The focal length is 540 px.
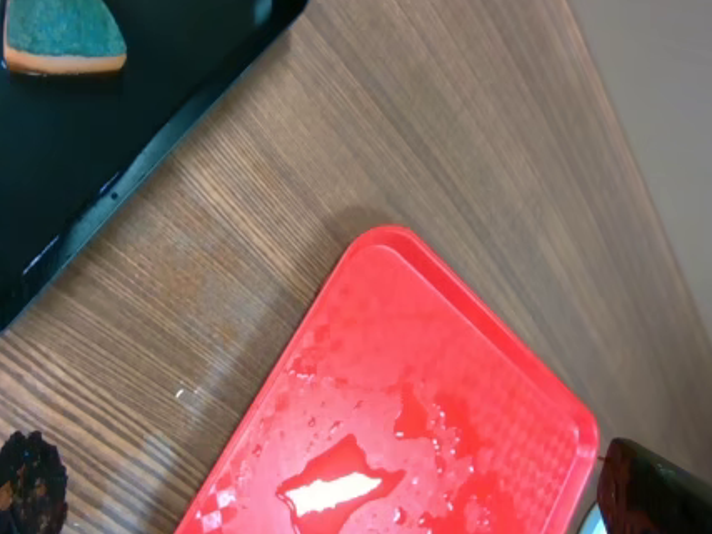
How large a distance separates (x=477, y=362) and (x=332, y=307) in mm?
163

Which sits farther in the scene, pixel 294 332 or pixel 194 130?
pixel 294 332

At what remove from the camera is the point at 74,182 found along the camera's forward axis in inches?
10.81

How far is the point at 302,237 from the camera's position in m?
0.361

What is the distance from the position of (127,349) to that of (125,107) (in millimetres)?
133

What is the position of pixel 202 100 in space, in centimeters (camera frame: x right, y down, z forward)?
(-8.7, -9.4, 30.4)

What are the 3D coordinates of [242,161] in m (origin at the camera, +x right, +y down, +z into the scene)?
(-0.070, -0.065, 0.332)

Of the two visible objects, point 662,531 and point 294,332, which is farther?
point 294,332

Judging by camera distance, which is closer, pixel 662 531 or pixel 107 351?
pixel 662 531

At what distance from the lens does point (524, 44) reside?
474 mm

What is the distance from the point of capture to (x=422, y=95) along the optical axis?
0.412 metres

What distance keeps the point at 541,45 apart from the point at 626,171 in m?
0.184

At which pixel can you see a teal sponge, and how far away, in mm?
[60, 25], 238 mm

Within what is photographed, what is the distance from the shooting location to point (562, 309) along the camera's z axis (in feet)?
1.779

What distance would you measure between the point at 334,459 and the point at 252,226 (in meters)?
0.181

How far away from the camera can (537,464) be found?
1.765 feet

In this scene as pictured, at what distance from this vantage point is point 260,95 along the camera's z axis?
336mm

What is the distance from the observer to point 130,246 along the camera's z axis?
29.6 cm
